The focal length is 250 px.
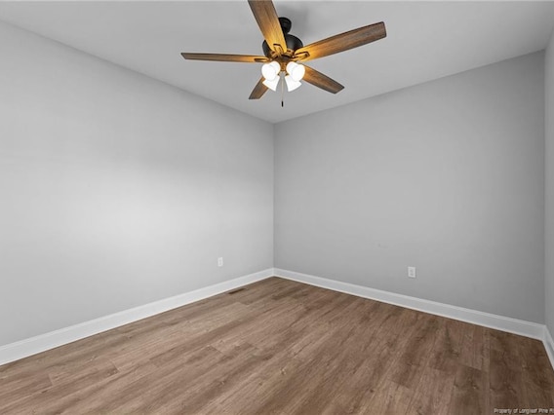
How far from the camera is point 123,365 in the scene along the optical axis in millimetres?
1979

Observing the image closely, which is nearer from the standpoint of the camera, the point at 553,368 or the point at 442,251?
the point at 553,368

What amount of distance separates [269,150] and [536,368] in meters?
3.90

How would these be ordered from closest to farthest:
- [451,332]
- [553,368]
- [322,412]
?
1. [322,412]
2. [553,368]
3. [451,332]

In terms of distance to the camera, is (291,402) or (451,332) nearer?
(291,402)

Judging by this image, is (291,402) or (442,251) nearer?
(291,402)

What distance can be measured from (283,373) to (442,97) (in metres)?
3.12

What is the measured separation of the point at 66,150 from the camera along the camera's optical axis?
91.8 inches

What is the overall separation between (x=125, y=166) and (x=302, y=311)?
8.20 feet

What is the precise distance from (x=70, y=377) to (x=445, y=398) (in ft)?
8.38

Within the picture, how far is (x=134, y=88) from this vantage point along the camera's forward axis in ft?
9.03

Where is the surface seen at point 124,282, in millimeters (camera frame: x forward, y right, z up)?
(2674, -1577, -774)

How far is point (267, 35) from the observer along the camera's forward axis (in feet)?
5.25

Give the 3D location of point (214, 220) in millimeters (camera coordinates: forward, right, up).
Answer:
(3501, -859, -182)

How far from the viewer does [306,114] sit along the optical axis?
3.88m

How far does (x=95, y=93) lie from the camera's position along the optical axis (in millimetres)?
2490

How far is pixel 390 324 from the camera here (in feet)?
8.24

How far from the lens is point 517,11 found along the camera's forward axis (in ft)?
5.72

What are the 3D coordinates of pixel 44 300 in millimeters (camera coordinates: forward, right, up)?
(2205, -1959, -787)

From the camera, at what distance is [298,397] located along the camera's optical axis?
1.59m

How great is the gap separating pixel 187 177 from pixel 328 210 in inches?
77.9

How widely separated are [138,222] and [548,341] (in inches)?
154

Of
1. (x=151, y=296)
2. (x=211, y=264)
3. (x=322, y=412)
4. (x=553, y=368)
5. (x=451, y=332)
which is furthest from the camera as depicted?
(x=211, y=264)
